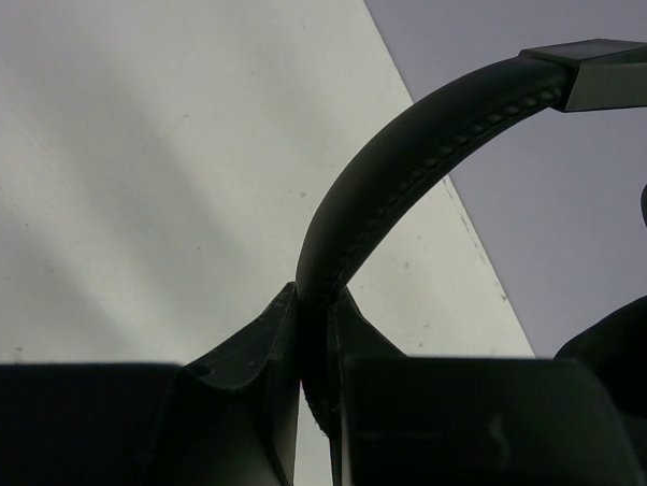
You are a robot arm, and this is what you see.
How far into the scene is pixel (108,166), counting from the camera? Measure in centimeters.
35.2 cm, roughly.
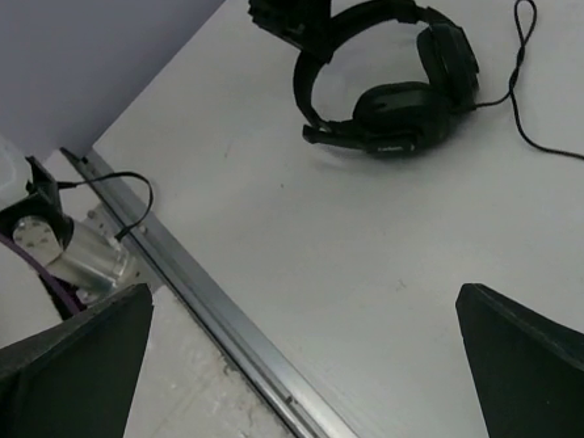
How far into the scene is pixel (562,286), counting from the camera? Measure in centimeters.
37.5 cm, roughly.
